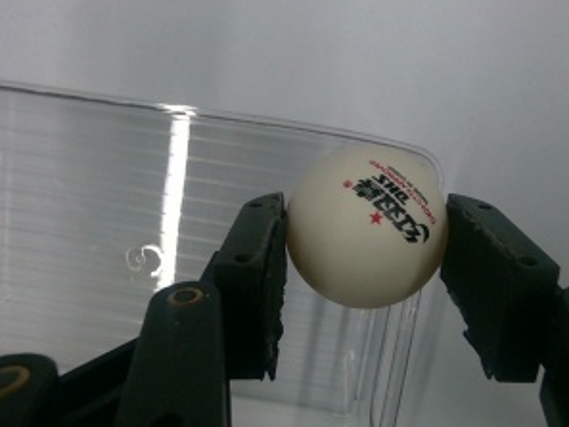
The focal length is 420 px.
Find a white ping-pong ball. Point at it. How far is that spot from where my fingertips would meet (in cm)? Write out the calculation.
Where the fingertips would meet: at (365, 228), depth ≈ 11.4 cm
White ping-pong ball: at (366, 224), depth ≈ 8.0 cm
Ahead = object depth − fingertip depth = 8.0 − 11.4 = -3.4 cm
Right of the fingertips ≈ -0.2 cm
Down from the fingertips ≈ -0.3 cm
Straight-line distance = √(ahead² + right² + down²) = √((-3.4)² + (-0.2)² + (-0.3)²) = 3.4 cm
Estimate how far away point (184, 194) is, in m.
0.222
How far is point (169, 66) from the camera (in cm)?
21.1
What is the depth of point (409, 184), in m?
0.088
